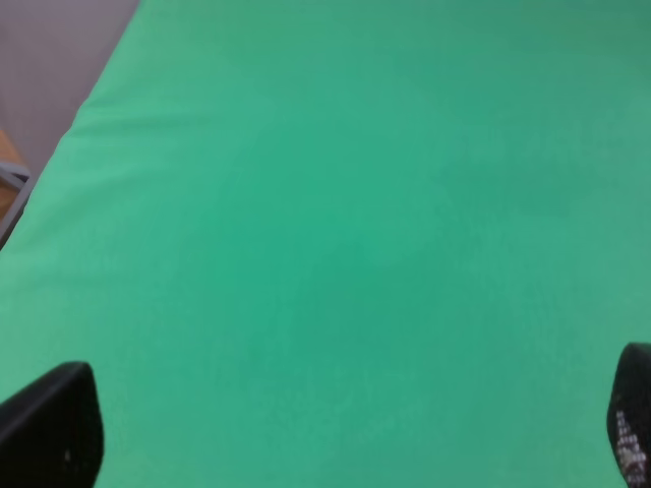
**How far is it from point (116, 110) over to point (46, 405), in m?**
0.41 m

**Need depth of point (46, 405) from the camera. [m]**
0.10 m

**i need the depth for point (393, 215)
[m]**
0.43 m

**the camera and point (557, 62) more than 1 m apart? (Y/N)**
N

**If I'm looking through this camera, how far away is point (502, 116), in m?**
0.48 m

